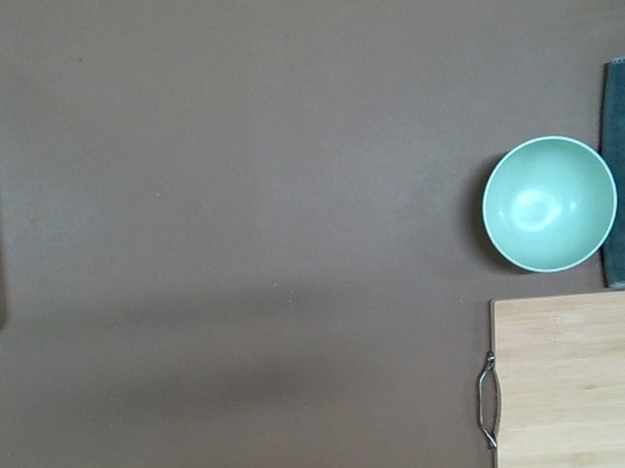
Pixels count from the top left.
Find the true width of the green bowl at (551, 191). [centimeters] No need to be exact.
Answer: approximately 13 cm
